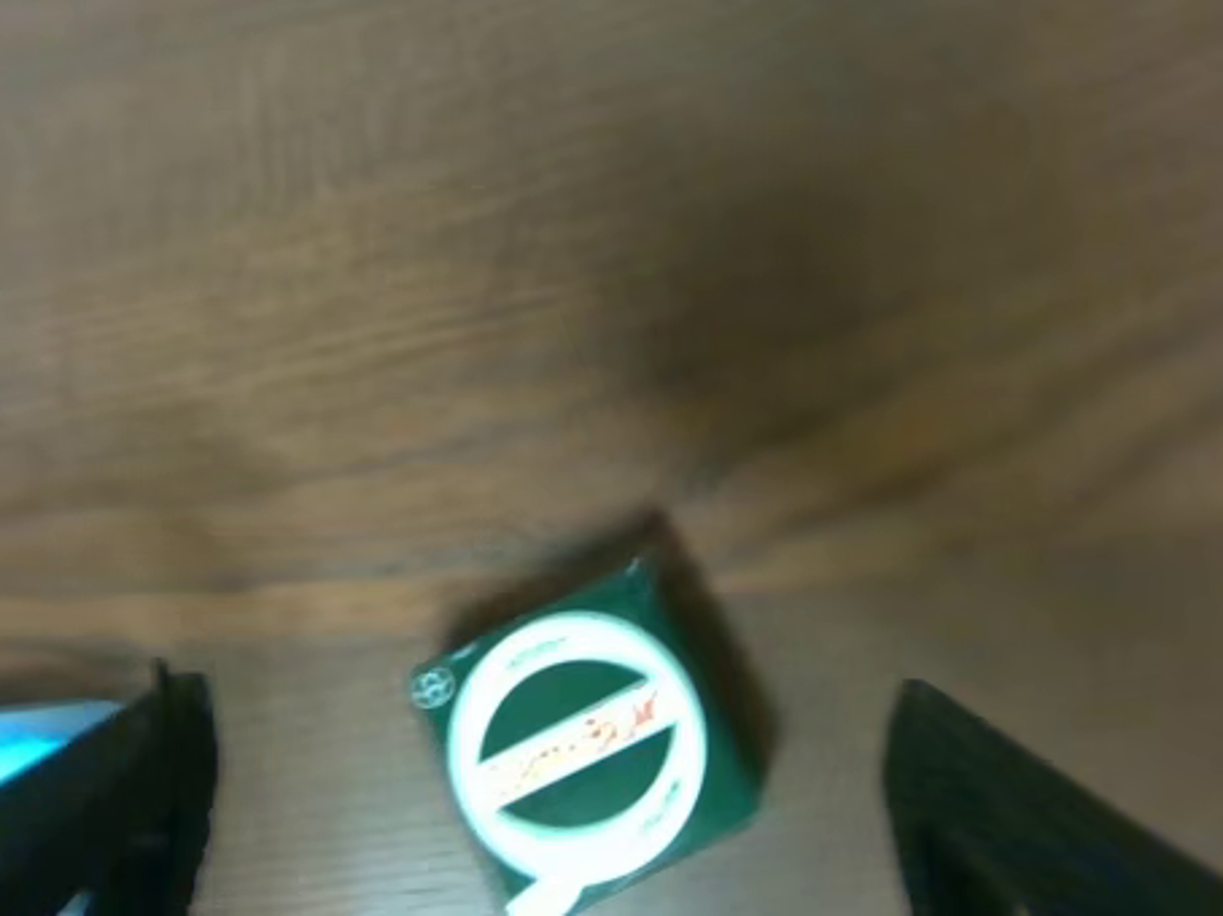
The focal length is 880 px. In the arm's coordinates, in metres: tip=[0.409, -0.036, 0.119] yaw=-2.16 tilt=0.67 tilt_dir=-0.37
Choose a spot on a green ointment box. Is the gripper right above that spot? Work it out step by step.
Green ointment box: pixel (596, 769)
Spot straight below the gripper: (629, 685)
Offset right in the image ~ -0.007 m
Offset up in the image ~ -0.018 m
Image right, in the arm's axes = (cos(yaw), sin(yaw)) = (cos(-2.16), sin(-2.16)) = (-0.556, -0.831)
Image up, in the arm's axes = (-sin(yaw), cos(yaw)) = (0.831, -0.556)
Move = offset right * image right + offset up * image up = -0.007 * (-0.556, -0.831) + (-0.018) * (0.831, -0.556) = (-0.011, 0.016) m
Goal = tip + move = (0.409, -0.036) + (-0.011, 0.016) = (0.398, -0.020) m
Length of the move = sqrt((-0.011)**2 + 0.016**2) = 0.019 m
Lined up (within 0.02 m)? 0.019 < 0.02, so yes
